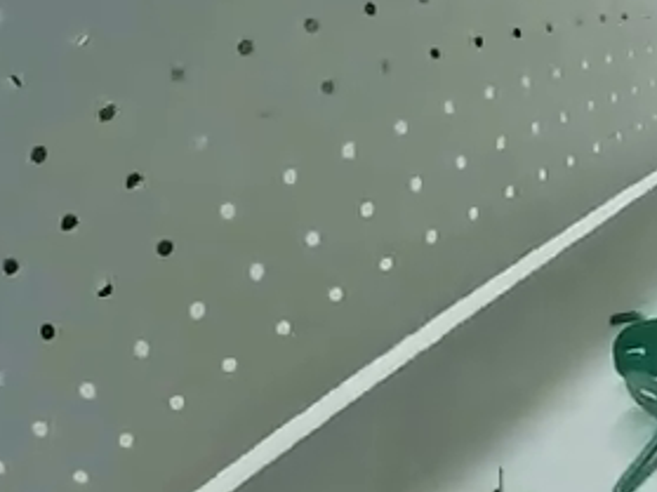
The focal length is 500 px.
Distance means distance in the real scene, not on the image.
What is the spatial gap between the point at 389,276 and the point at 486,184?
66mm

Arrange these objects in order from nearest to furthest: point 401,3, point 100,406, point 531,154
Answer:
point 100,406, point 401,3, point 531,154

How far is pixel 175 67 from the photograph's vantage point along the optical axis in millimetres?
157

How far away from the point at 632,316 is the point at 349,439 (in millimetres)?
136

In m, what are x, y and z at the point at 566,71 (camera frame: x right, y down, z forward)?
(0.119, -0.100, 0.237)

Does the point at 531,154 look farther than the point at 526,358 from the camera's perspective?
Yes

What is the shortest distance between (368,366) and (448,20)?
0.16m

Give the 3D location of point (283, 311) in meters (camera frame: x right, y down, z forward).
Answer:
(-0.018, 0.025, 0.196)

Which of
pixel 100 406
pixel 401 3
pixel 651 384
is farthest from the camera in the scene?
pixel 401 3

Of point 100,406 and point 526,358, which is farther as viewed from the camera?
point 526,358

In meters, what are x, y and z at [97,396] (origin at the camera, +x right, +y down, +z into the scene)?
(-0.089, 0.048, 0.165)

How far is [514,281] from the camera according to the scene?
0.25m

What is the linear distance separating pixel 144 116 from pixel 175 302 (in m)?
0.07

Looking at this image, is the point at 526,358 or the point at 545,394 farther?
the point at 526,358

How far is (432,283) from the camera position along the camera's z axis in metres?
0.23

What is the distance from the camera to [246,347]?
19.1 centimetres

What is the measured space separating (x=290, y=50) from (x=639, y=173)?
0.25 metres

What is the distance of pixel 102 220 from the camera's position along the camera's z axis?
6.17 inches

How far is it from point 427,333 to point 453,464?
0.272 ft

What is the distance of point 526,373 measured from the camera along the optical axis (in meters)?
0.19

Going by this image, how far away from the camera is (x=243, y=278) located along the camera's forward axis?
0.608 ft

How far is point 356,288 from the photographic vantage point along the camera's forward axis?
0.687ft

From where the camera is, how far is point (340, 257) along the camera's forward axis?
0.20 metres
